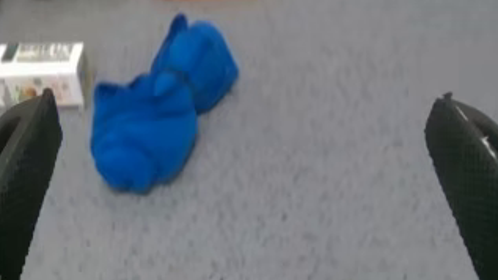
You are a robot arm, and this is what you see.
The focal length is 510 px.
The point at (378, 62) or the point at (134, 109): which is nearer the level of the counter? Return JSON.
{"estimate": "point at (378, 62)"}
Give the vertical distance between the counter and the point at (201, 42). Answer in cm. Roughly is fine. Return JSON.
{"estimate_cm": 6}
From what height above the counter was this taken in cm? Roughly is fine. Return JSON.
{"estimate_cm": 29}
